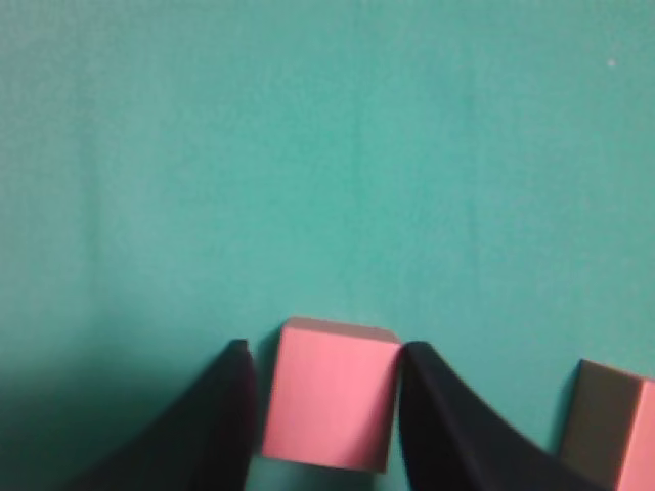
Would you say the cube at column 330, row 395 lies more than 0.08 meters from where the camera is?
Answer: yes
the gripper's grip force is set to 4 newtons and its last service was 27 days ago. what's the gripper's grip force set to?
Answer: 4 newtons
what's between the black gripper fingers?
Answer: a pinkish-red block is between the black gripper fingers.
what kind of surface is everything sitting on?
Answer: it's a plain teal-green surface.
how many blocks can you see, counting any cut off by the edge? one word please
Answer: two
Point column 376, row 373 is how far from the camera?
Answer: It's 0.118 meters away.
